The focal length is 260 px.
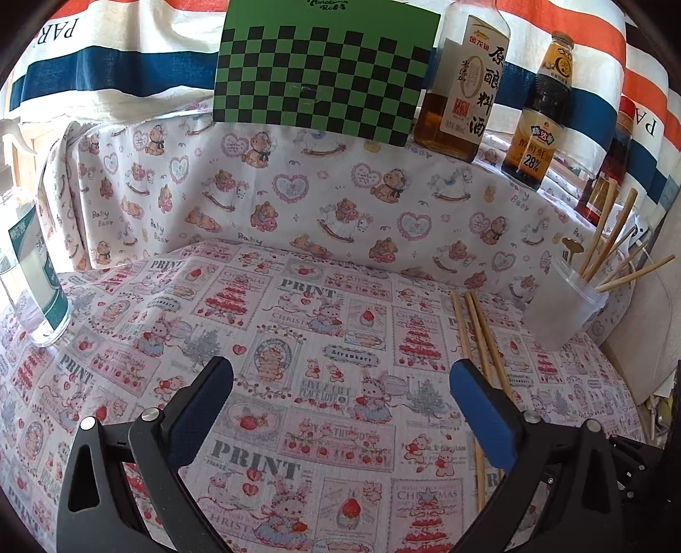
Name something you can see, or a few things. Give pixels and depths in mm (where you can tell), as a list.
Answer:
- spray bottle (30,272)
- green checkered board (323,72): 153 mm

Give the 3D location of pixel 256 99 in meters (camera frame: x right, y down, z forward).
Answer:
(-0.068, -0.153, 0.169)

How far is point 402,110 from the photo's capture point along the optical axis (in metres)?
0.17

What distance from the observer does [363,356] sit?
0.20 meters

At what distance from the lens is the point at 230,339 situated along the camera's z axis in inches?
7.40

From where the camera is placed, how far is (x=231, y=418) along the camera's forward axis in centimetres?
14.0

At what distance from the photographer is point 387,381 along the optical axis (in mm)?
186

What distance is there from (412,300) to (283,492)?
218mm

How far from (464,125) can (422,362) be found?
22.8cm

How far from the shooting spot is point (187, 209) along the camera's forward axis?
0.829 feet

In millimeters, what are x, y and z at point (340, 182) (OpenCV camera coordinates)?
(1, -98, 238)

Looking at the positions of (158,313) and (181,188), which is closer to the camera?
(158,313)

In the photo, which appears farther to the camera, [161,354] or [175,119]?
[175,119]

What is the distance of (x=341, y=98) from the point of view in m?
0.17

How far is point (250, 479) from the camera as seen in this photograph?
0.11 m

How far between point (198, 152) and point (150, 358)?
0.20 metres

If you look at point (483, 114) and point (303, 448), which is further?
point (483, 114)
